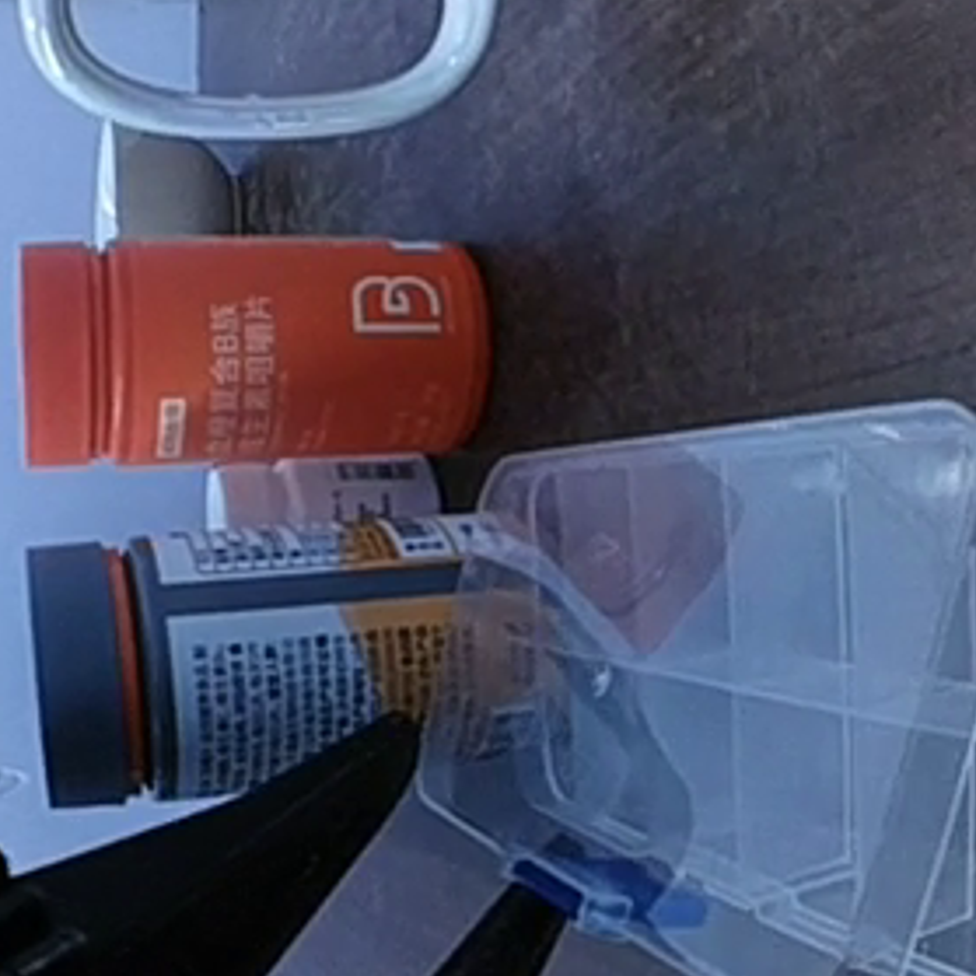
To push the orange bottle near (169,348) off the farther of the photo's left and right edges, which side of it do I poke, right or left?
Left.
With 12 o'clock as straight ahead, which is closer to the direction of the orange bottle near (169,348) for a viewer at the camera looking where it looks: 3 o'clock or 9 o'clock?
9 o'clock.
